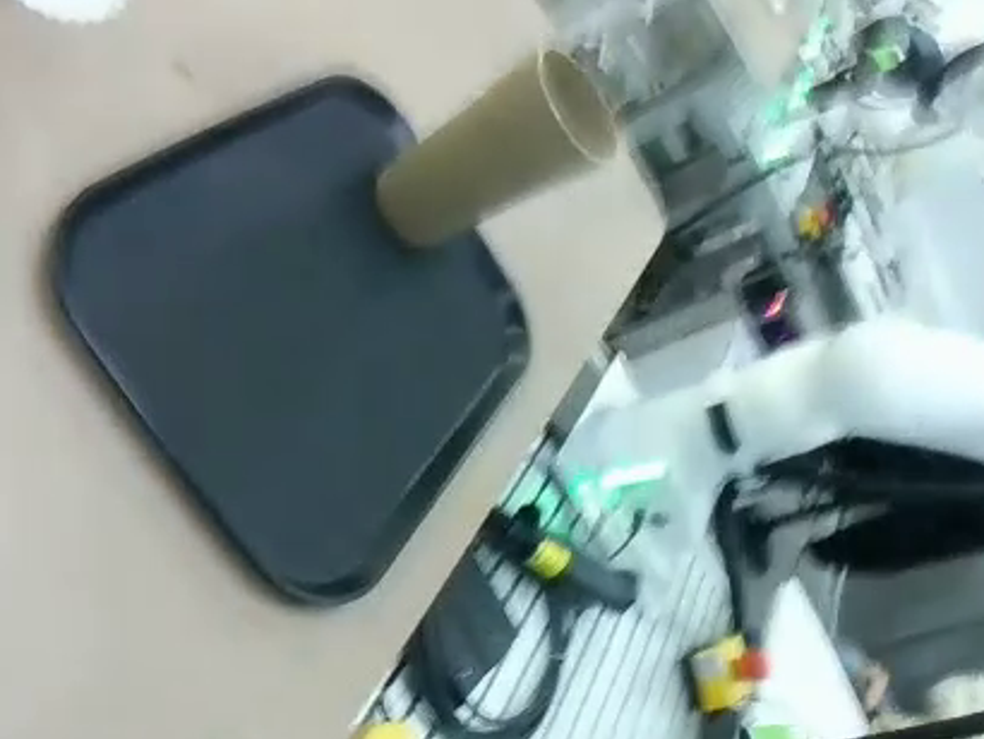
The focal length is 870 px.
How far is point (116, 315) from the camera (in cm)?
40.1
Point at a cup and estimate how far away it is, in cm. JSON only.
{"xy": [541, 125], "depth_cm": 49.5}
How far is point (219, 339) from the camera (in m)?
0.451
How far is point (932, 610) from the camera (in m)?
3.421
